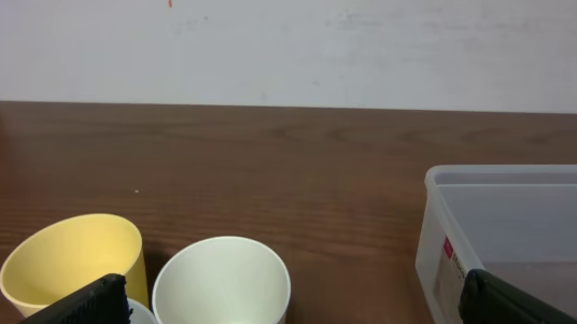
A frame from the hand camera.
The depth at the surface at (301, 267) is 12.4 in.
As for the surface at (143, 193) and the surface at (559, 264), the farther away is the surface at (143, 193).
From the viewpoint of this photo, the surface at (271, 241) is 13.4 in away.
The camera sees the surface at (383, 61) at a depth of 22.0 in.
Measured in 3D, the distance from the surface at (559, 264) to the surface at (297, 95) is 16.4 in.
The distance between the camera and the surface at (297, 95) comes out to 23.4 in.
